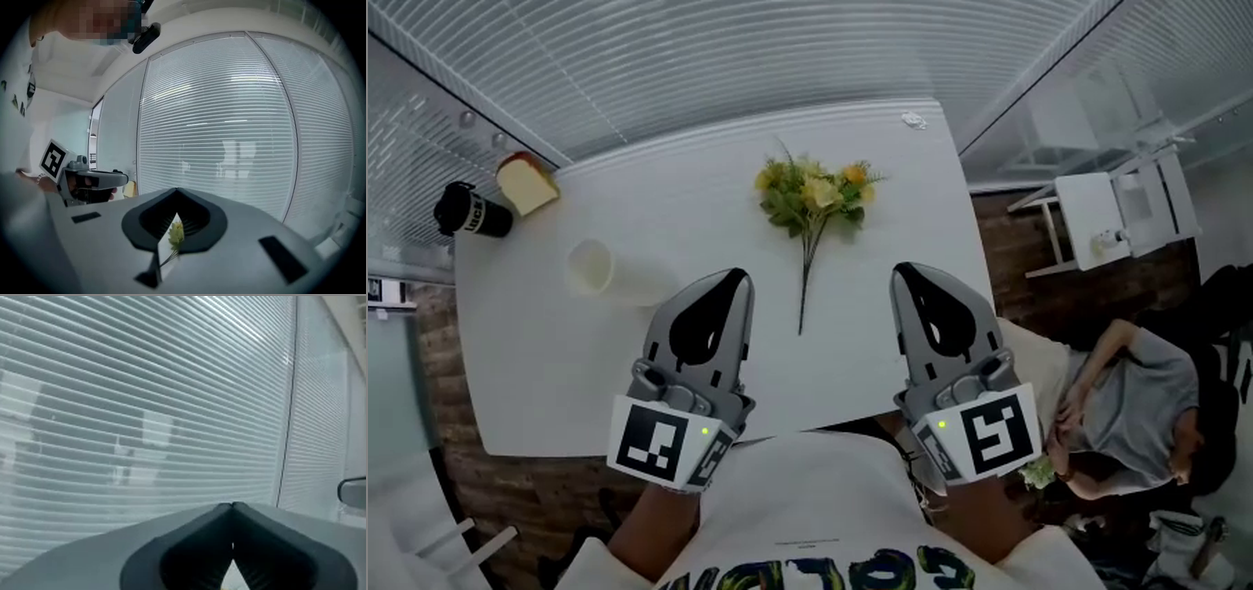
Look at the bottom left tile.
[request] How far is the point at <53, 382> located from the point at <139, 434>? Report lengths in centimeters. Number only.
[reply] 21.3
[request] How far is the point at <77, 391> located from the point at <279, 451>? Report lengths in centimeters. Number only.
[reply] 74.5
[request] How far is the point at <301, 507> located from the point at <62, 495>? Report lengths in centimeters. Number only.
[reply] 106.7
